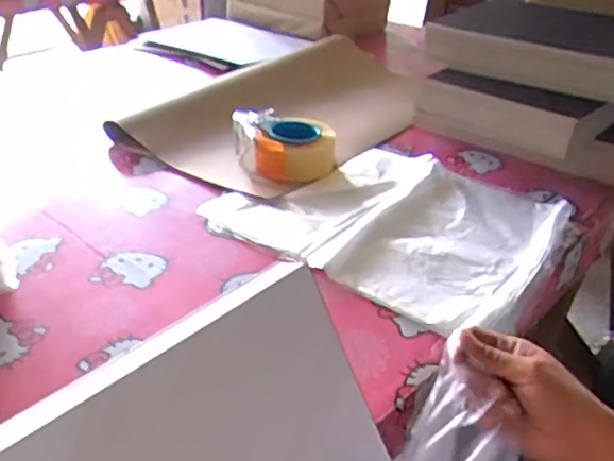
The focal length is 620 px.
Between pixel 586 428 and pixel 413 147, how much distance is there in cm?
65.2

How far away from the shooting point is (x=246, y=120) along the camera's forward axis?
938mm

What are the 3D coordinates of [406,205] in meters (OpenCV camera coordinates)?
(0.136, -0.034, 0.841)

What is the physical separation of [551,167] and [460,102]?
0.555ft

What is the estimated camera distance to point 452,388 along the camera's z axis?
45.3cm

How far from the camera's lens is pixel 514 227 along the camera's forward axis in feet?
2.590

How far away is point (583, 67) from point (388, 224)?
0.345 meters

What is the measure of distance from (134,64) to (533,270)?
1.129 metres

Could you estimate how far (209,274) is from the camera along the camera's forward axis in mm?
732

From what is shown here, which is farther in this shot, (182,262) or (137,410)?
(182,262)

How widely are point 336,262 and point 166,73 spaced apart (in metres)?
0.938

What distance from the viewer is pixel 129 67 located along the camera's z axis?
4.933ft

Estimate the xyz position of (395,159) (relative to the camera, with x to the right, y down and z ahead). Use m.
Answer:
(0.137, -0.109, 0.953)

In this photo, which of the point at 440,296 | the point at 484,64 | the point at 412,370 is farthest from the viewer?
the point at 484,64

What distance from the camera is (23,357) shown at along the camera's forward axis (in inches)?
24.00

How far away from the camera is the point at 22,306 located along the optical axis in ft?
2.196

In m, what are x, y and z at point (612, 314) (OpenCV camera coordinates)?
(0.954, 0.264, 1.921)

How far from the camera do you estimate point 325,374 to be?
45.8cm

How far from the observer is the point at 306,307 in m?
0.462

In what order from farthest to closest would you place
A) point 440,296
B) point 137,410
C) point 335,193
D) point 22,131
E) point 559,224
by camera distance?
point 22,131
point 335,193
point 559,224
point 440,296
point 137,410

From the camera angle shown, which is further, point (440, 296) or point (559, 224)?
point (559, 224)

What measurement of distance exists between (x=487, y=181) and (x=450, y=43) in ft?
0.841

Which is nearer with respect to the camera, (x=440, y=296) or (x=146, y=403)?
(x=146, y=403)
